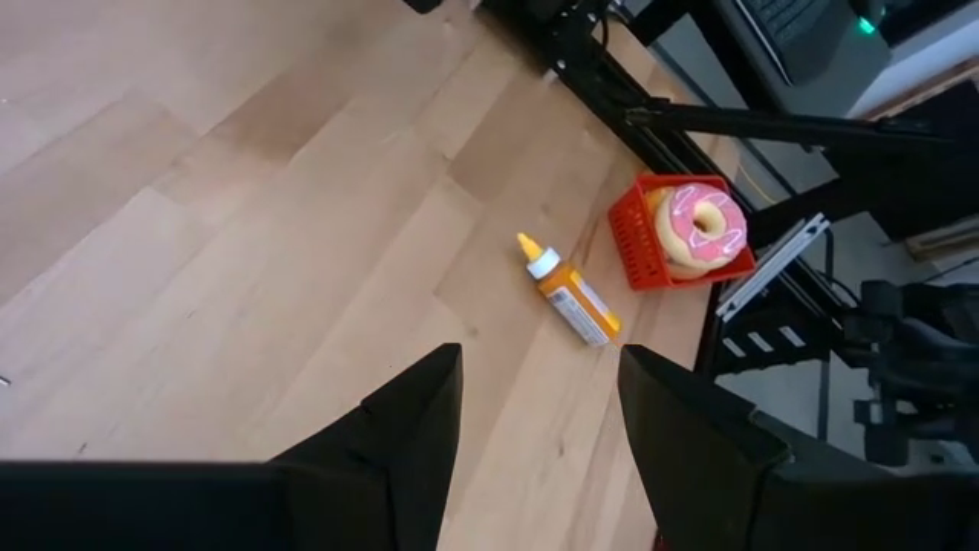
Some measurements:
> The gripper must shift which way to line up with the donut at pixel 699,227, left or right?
Right
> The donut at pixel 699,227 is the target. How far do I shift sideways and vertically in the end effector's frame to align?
180 mm to the right, 55 mm down
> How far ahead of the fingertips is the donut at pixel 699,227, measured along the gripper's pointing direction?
354 mm
